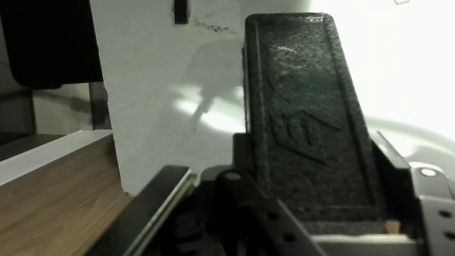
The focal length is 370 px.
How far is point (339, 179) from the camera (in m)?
0.141
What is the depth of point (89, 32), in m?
0.328
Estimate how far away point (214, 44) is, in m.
0.263
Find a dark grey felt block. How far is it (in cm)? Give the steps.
Position in the image: (306, 82)
Edges: (249, 140), (361, 111)
Apparent span = sqrt((361 - 249)**2 + (140 - 111)**2) = 116 px
Real span ~ 5.0 cm
Depth = focal length * real span / apparent span = 370 * 5.0 / 116 = 15.9 cm
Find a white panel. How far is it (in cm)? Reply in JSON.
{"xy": [153, 87], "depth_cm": 28.2}
